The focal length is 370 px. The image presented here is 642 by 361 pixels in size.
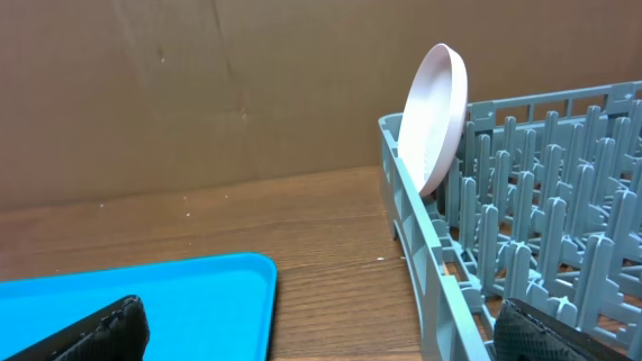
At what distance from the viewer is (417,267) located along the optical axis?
0.289 metres

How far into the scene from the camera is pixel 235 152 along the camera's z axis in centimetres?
62.5

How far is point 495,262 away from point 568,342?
0.268 metres

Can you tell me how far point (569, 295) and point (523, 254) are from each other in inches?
4.24

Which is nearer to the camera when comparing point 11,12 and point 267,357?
point 267,357

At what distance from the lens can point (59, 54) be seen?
0.560m

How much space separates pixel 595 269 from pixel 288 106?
45.4 cm

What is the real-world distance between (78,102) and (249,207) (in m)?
0.337

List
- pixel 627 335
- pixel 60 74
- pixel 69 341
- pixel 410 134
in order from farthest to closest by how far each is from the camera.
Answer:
pixel 60 74, pixel 410 134, pixel 627 335, pixel 69 341

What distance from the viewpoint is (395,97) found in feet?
1.898

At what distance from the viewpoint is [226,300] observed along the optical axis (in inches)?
14.66

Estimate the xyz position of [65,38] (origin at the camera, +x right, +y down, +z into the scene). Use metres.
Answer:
(-0.389, -0.216, 0.549)

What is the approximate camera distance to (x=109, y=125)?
0.610 meters

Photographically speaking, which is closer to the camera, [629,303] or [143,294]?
[629,303]

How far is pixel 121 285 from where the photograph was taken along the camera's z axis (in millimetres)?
422

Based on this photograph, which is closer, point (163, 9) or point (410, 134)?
point (410, 134)

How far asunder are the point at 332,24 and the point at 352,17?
0.031 metres

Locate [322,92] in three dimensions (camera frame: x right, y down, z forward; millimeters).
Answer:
(2, -138, 577)

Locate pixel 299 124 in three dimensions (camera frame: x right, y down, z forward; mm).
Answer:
(-35, -92, 601)

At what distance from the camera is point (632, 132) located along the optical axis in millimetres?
489

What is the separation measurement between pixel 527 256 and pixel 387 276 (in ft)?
0.505

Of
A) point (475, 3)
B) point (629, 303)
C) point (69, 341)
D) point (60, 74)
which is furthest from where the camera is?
point (60, 74)

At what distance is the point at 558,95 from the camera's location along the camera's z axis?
501mm
